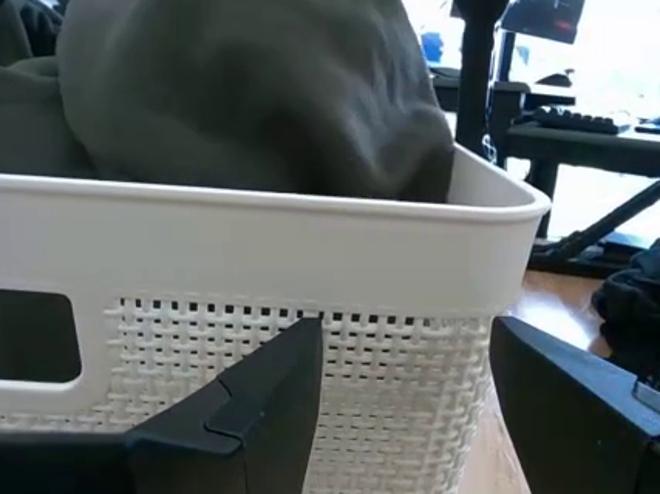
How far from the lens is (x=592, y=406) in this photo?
6.5cm

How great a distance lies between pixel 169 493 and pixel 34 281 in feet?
0.287

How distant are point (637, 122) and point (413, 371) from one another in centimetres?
112.1

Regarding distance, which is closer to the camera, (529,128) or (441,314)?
(441,314)

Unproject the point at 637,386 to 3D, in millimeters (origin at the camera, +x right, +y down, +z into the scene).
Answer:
(44, 20, 69)

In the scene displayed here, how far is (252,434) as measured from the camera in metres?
0.062

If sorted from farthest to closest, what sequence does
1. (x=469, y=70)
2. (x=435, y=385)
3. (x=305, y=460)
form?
(x=469, y=70)
(x=435, y=385)
(x=305, y=460)

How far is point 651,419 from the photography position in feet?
0.195

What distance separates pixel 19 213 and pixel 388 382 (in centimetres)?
9.0

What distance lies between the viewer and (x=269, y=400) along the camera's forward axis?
0.068 meters

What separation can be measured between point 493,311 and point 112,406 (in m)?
0.097

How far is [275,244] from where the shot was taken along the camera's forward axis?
107 mm

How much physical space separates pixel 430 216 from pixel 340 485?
83mm

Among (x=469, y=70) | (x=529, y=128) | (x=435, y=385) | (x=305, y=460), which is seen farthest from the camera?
(x=529, y=128)

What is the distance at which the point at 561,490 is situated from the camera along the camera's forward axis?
0.074 m

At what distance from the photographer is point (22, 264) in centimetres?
11.0

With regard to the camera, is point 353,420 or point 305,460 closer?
point 305,460

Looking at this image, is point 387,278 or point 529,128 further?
point 529,128

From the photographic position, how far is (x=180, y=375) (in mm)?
121

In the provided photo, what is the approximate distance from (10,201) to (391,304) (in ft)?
0.272

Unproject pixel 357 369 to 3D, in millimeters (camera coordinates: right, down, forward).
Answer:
(7, 30, 121)

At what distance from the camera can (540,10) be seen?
1282 mm

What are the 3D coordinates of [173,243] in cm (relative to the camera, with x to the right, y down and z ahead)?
(-3.3, -0.1, 10.7)
